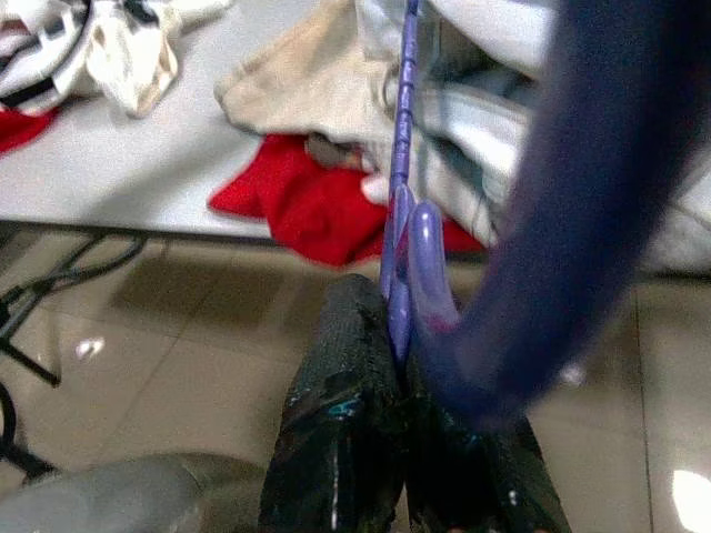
* **depth reading for pixel (x=638, y=468):** 0.744 meters
* **closest between pixel (x=613, y=192) and pixel (x=172, y=117):** pixel (x=613, y=192)
* **pixel (x=323, y=16) vs pixel (x=659, y=32) depth delta:** 0.323 meters
* **depth reading for pixel (x=587, y=291):** 0.051 meters
* **depth reading for pixel (x=699, y=194):** 0.164 meters
* **direct distance pixel (x=699, y=194)–pixel (x=613, y=192):** 0.154 meters
* **straight-line distance pixel (x=587, y=291) to pixel (x=172, y=117):** 0.415 meters
